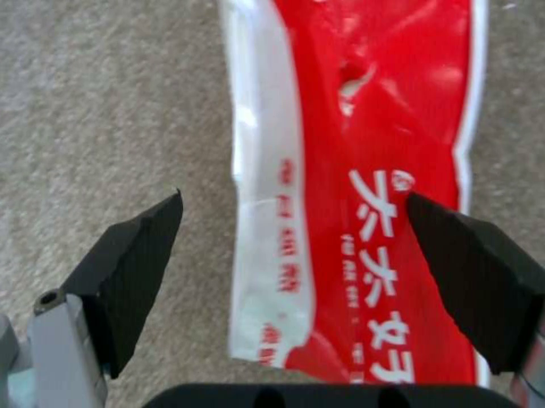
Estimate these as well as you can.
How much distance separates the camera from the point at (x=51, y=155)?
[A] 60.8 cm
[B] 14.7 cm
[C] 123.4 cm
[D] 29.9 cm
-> [B]
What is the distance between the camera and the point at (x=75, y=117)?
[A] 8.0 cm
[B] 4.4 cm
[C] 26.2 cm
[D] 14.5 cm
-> [D]
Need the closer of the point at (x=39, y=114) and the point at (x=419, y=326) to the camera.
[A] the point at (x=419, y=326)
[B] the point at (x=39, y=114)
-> [A]
